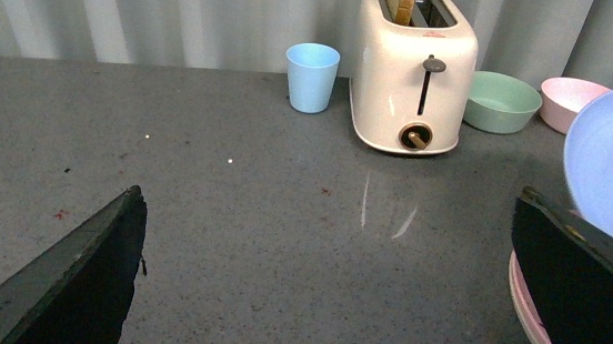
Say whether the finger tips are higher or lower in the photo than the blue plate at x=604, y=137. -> lower
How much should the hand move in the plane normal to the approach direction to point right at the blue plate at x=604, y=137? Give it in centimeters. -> right 23.7, then down 11.8
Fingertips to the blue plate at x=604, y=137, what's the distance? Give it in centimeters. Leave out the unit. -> 33.5
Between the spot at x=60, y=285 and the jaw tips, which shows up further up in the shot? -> the jaw tips
